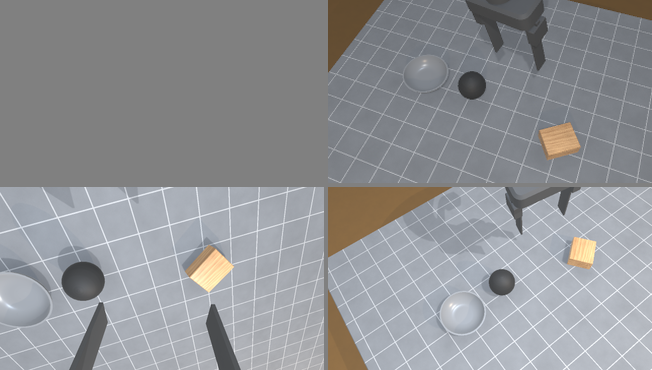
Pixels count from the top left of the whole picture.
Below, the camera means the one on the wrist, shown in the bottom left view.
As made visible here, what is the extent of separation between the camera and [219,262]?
0.27 m

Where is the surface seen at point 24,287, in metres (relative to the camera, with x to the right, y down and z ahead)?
(-0.218, 0.015, 0.259)

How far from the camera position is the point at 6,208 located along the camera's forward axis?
21.4cm

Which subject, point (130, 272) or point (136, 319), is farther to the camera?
point (136, 319)

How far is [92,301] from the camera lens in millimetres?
295

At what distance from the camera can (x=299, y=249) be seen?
325mm

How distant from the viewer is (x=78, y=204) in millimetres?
226

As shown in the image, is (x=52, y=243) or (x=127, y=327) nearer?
(x=52, y=243)

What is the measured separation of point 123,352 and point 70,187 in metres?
0.32

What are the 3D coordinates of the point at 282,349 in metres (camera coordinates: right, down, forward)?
(0.345, 0.204, 0.466)

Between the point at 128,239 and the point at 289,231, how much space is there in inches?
11.60

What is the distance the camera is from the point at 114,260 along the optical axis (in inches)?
10.59

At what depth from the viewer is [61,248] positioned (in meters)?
0.25

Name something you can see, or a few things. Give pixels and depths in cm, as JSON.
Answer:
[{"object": "block", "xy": [209, 268], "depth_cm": 27.4}, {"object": "ball", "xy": [83, 281], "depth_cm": 21.7}, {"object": "bowl", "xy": [23, 301], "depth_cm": 26.7}]

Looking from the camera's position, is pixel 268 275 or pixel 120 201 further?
pixel 268 275

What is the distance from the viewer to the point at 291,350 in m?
0.48

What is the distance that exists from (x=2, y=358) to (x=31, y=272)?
0.663ft

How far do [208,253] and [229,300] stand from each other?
0.14 m
